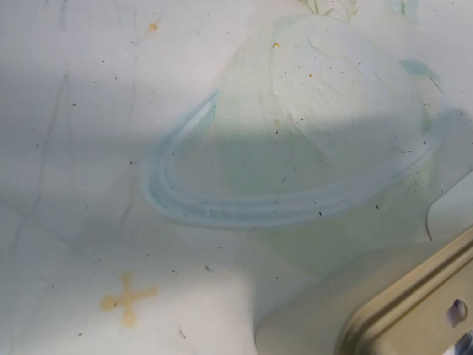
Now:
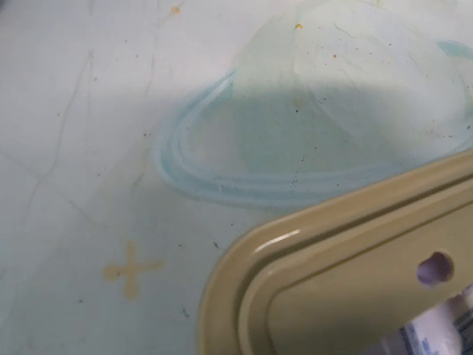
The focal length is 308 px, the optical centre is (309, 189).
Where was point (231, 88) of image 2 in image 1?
[214, 111]
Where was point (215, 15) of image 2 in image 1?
[194, 32]
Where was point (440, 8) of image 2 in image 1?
[404, 26]
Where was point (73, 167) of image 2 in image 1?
[59, 200]
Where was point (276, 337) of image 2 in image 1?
moved
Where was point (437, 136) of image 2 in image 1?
[399, 151]
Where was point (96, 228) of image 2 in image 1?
[89, 261]
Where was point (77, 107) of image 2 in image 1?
[57, 136]
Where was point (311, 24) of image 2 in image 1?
[288, 42]
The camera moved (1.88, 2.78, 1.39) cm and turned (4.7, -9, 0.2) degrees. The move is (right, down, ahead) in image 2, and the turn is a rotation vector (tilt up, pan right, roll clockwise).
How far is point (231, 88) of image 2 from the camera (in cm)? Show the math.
Same point in image 1: (214, 111)
Lens distortion: small, but non-square pixels can throw off triangulation
Estimated depth ~ 18.4 cm
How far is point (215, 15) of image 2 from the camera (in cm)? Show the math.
Same point in image 1: (194, 32)
Lens distortion: small, but non-square pixels can throw off triangulation
Estimated depth ~ 19.4 cm
